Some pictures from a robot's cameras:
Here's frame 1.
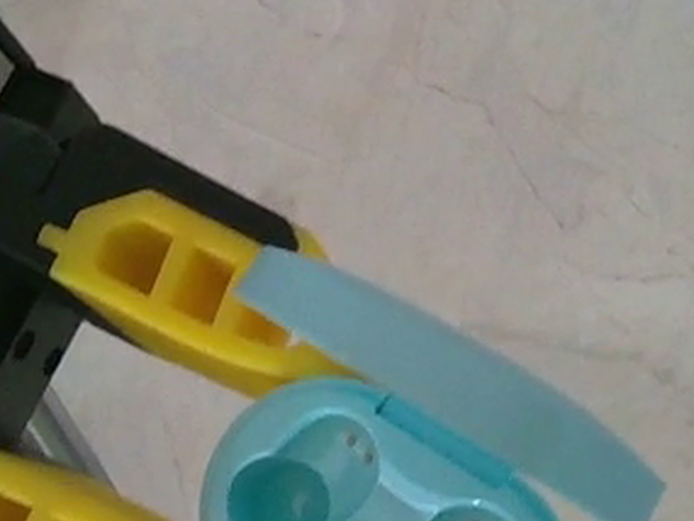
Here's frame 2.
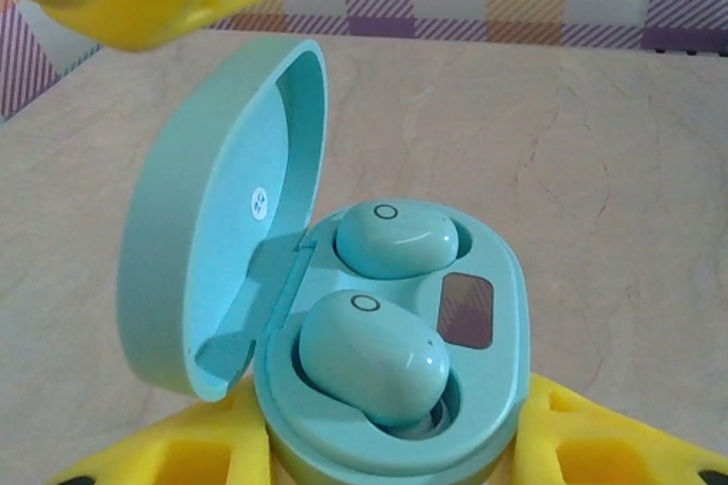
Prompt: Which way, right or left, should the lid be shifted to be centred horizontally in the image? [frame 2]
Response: right

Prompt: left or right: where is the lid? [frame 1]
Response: right

